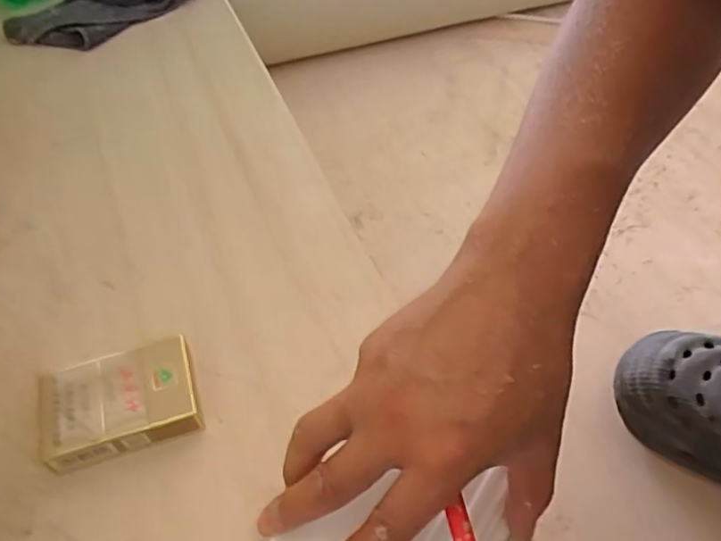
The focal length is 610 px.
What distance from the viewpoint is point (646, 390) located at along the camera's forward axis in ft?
1.624

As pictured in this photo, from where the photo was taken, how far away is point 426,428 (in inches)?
10.22

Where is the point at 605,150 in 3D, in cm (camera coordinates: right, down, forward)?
(11.4, -5.6, 28.7)

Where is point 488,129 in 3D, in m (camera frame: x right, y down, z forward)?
(0.163, -0.180, 0.779)

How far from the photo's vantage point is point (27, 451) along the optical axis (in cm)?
35.3

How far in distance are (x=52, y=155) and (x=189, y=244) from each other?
0.561 ft

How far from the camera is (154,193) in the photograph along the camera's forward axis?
18.87 inches

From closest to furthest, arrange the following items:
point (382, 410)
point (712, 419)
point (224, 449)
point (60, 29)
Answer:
point (382, 410)
point (224, 449)
point (712, 419)
point (60, 29)

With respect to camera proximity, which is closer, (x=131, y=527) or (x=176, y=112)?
(x=131, y=527)

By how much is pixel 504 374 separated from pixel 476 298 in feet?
0.119

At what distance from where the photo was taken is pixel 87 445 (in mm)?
331

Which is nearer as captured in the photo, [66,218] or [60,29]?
[66,218]

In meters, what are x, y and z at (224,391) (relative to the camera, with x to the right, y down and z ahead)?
(-0.084, 0.074, 0.371)

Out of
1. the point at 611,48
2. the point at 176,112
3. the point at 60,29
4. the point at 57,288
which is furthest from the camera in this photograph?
the point at 60,29

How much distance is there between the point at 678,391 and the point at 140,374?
40.4cm

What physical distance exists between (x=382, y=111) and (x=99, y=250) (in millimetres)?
443

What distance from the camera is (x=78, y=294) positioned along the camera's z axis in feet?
1.382

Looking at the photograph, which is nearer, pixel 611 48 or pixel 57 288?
pixel 611 48

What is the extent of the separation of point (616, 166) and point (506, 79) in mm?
610

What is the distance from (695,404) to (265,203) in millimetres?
369

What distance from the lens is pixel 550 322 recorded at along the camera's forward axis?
267 mm

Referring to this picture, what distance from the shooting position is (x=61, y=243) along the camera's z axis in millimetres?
449

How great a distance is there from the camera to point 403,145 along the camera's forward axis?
29.22 inches
